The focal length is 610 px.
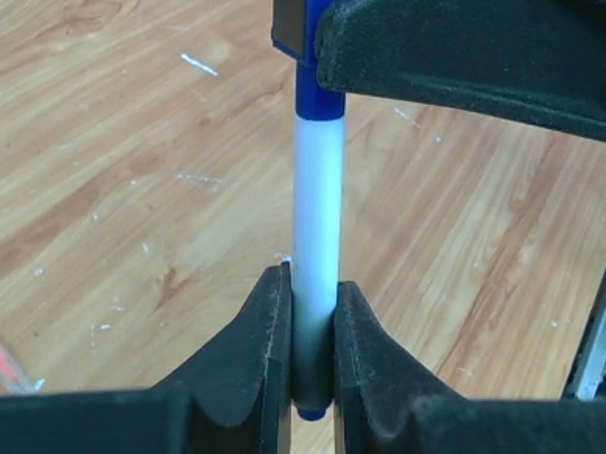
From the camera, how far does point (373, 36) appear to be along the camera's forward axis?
0.090 metres

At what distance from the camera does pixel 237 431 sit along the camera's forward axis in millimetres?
65

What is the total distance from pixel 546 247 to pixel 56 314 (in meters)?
0.304

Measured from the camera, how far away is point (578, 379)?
35.4cm

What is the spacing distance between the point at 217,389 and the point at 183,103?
305 mm

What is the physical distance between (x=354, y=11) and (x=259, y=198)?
26.1 centimetres

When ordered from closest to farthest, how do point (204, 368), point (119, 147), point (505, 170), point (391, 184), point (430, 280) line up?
point (204, 368) → point (119, 147) → point (430, 280) → point (391, 184) → point (505, 170)

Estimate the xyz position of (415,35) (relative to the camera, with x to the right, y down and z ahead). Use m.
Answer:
(0.018, -0.030, 0.094)

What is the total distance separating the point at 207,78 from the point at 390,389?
0.331 meters

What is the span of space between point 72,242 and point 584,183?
1.204ft

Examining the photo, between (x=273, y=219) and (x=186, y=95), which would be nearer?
(x=273, y=219)

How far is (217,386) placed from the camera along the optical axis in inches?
3.27

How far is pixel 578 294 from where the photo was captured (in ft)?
1.282

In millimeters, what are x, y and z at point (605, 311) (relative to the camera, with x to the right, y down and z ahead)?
(196, 54, 389)

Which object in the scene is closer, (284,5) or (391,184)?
(284,5)

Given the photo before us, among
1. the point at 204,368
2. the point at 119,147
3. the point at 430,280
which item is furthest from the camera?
the point at 430,280

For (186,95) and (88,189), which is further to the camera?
(186,95)

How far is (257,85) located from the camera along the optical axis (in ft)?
1.296

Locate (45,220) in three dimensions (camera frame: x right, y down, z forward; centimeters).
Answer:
(-12.4, -0.3, 29.6)

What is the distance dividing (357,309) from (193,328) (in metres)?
0.188

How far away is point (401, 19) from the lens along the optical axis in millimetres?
91

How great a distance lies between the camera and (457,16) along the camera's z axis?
0.095m

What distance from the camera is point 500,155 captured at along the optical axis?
44.1 centimetres
